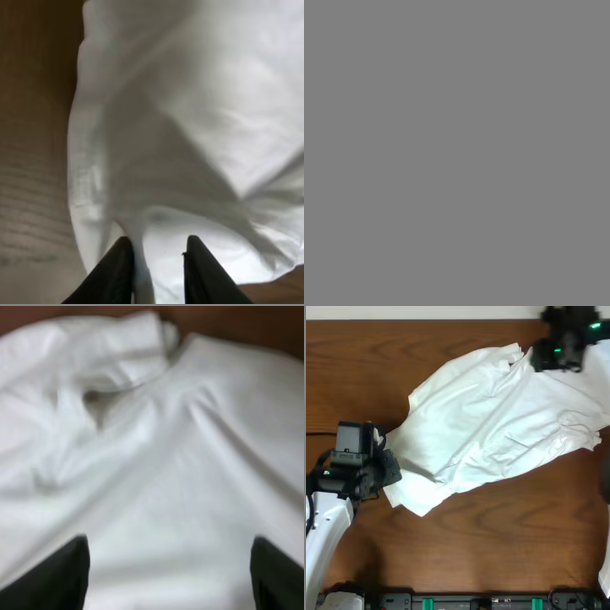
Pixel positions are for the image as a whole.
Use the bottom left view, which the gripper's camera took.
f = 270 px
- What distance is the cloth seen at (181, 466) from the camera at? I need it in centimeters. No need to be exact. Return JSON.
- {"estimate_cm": 22}
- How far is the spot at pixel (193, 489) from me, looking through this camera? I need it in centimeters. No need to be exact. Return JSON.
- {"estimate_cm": 22}
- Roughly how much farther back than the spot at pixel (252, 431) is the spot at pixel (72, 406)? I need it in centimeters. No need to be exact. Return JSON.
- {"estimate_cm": 3}
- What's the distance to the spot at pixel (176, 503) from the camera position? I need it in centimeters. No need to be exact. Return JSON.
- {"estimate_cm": 22}
